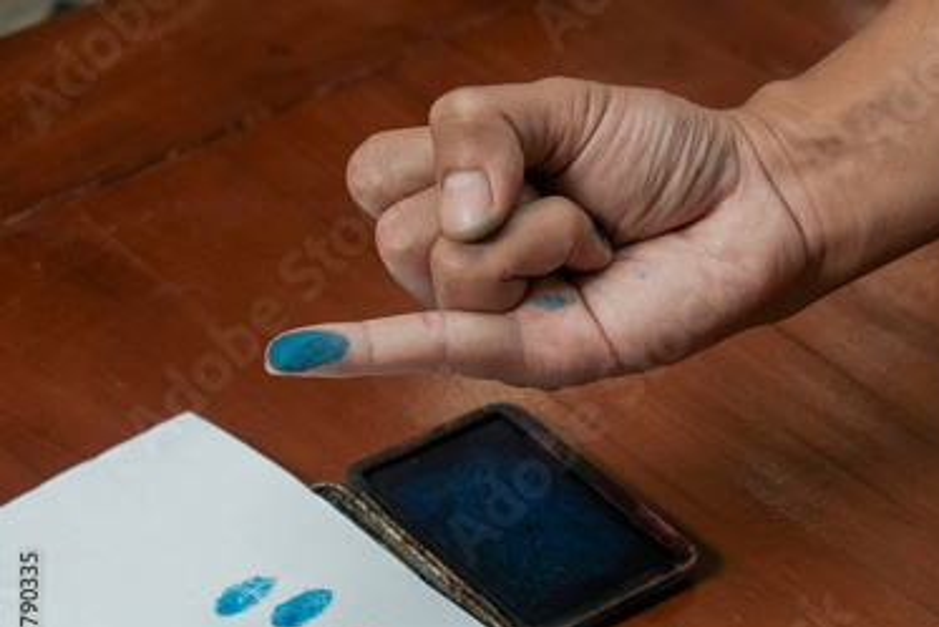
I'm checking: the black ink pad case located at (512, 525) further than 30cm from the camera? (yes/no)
yes
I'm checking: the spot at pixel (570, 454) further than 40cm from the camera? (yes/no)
yes
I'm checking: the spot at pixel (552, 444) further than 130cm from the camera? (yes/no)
no
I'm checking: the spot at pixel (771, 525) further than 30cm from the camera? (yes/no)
yes
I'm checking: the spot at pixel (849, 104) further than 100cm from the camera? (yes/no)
no
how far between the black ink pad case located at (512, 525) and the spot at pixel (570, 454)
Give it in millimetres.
37
